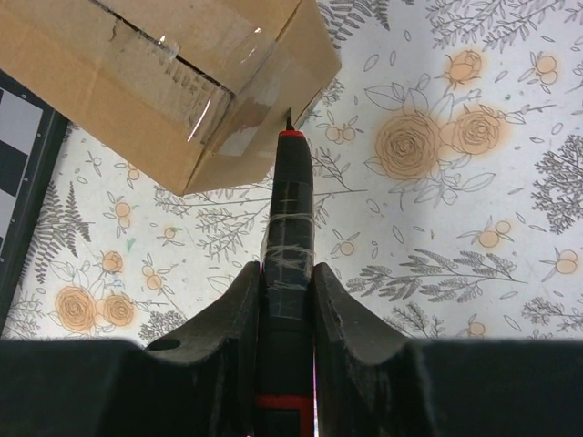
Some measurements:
distance camera the surface at (399, 35)
A: 129 millimetres
B: 244 millimetres
C: 68 millimetres
D: 464 millimetres
=> B
distance camera the surface at (83, 332)
A: 326 millimetres
B: 604 millimetres
C: 176 millimetres
=> A
distance camera the surface at (545, 311)
A: 247 millimetres
B: 174 millimetres
C: 123 millimetres
=> A
